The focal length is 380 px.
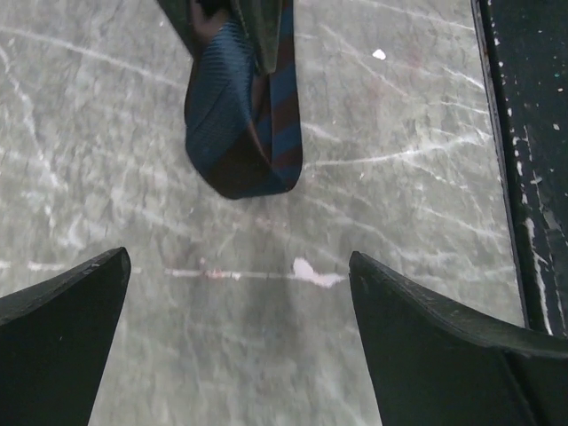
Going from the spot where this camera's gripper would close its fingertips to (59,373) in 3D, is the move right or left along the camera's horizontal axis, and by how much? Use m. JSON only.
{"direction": "left", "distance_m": 0.040}

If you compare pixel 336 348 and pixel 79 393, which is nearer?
pixel 79 393

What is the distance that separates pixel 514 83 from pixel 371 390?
9.17 inches

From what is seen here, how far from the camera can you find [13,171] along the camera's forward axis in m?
0.28

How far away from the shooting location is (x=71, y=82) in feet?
0.99

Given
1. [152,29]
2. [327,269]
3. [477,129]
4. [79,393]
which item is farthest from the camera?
[152,29]

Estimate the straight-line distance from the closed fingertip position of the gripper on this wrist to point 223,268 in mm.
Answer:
103

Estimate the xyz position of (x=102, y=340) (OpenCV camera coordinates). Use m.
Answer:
(-0.059, 0.042, 0.120)

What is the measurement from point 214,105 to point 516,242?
0.21 m

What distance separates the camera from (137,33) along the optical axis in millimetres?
316

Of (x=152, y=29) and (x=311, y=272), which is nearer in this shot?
(x=311, y=272)

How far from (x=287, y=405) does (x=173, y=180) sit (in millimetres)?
164

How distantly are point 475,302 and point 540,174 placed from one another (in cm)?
9.8

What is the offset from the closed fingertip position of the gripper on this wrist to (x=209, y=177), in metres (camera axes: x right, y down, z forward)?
(-0.012, -0.033, 0.005)

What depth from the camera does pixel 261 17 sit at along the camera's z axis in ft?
0.41

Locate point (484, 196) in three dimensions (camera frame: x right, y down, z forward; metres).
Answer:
(0.129, -0.011, 0.258)

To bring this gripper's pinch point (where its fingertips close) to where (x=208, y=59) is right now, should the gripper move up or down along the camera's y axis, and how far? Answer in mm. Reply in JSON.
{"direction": "up", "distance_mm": 71}

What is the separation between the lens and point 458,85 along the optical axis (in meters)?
0.29

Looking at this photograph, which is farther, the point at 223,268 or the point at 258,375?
the point at 223,268

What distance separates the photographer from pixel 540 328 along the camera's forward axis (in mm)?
230

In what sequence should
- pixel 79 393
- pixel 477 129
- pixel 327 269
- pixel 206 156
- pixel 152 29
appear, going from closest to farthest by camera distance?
pixel 79 393
pixel 206 156
pixel 327 269
pixel 477 129
pixel 152 29

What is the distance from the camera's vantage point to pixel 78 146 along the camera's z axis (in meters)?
0.28

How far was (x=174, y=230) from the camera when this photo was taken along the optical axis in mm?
257

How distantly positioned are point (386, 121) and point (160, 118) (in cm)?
16.8

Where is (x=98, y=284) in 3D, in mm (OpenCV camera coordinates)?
(-58, 23, 116)

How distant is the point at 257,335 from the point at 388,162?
144 millimetres

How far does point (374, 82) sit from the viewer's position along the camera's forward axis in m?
0.29
